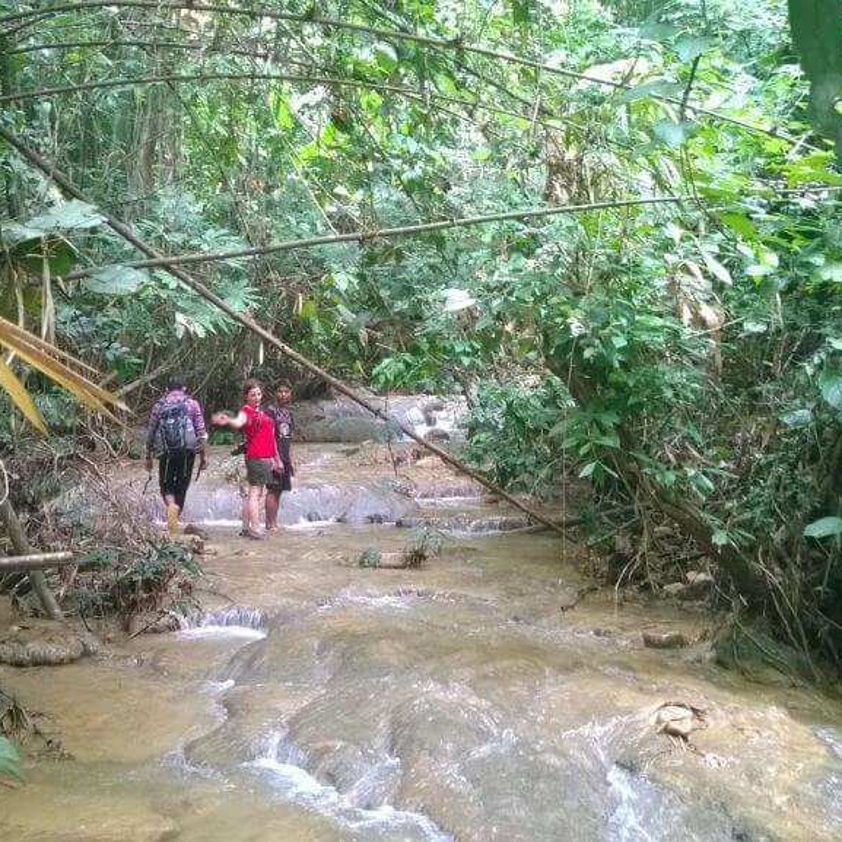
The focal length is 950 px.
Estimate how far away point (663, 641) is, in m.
5.492
